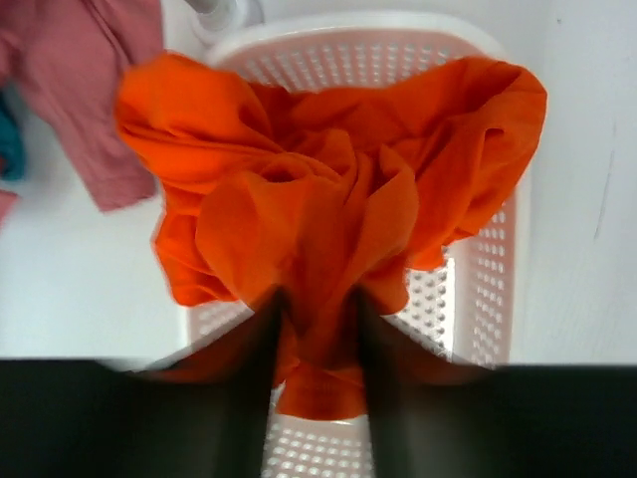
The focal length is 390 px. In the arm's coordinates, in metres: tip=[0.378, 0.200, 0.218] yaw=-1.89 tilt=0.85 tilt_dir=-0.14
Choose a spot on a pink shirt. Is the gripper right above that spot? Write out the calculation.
Pink shirt: pixel (67, 50)
Where the gripper would land: (319, 285)
Error right in the picture ≈ -0.264 m
Error up in the picture ≈ 0.178 m
Picture right, in the arm's axes = (cos(yaw), sin(yaw)) = (cos(-1.89), sin(-1.89)) = (-0.314, -0.949)
Picture up, in the arm's axes = (-sin(yaw), cos(yaw)) = (0.949, -0.314)
Move = error right × picture right + error up × picture up = -0.264 × (-0.314, -0.949) + 0.178 × (0.949, -0.314) = (0.252, 0.195) m
New position = tip + move = (0.378, 0.200) + (0.252, 0.195) = (0.630, 0.395) m
Distance to move = √(0.252² + 0.195²) = 0.319 m
Lined up (within 0.02 m)? 0.319 ≥ 0.02, so no
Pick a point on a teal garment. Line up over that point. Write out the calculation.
Teal garment: pixel (12, 148)
Where the gripper would land: (319, 285)
Error right in the picture ≈ -0.355 m
Error up in the picture ≈ 0.098 m
Picture right, in the arm's axes = (cos(yaw), sin(yaw)) = (cos(-1.89), sin(-1.89)) = (-0.314, -0.949)
Picture up, in the arm's axes = (-sin(yaw), cos(yaw)) = (0.949, -0.314)
Move = error right × picture right + error up × picture up = -0.355 × (-0.314, -0.949) + 0.098 × (0.949, -0.314) = (0.204, 0.306) m
New position = tip + move = (0.378, 0.200) + (0.204, 0.306) = (0.582, 0.506) m
Distance to move = √(0.204² + 0.306²) = 0.368 m
Lined up before the move (within 0.02 m)? 0.368 ≥ 0.02, so no
